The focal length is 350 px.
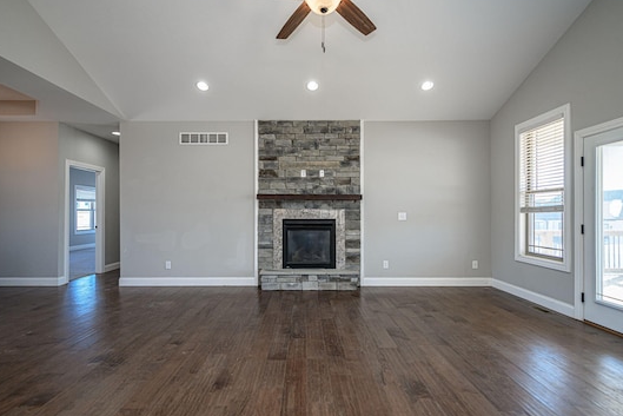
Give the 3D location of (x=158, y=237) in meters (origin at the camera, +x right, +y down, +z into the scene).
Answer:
(-2.43, 0.47, 5.41)

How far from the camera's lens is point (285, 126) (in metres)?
5.50

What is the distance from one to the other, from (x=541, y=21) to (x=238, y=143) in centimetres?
412

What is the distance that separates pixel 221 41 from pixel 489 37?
312 centimetres

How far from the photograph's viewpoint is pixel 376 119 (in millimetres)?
5515

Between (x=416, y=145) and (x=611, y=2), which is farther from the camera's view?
(x=416, y=145)

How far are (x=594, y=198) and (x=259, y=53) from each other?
4.02 m

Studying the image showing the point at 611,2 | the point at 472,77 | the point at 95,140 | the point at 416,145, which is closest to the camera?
the point at 611,2

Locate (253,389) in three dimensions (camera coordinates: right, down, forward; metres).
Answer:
(-0.37, 1.16, 2.15)

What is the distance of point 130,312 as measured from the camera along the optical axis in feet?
12.9

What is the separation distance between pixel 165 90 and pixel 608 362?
560 cm

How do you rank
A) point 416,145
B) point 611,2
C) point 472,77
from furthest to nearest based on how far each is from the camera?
point 416,145, point 472,77, point 611,2

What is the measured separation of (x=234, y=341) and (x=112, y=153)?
19.1ft

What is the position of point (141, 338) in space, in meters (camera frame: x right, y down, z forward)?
(-1.55, 1.20, 3.07)

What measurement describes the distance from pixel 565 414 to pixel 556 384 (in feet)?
1.32

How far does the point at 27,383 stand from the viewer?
221 cm

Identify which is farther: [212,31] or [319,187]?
[319,187]

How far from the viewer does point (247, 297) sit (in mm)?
4676

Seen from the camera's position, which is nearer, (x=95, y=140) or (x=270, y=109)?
(x=270, y=109)

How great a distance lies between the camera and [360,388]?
7.15 ft

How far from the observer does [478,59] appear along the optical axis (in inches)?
175

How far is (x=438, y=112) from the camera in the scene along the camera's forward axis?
5.39 metres

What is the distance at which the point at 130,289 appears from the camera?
16.9 feet
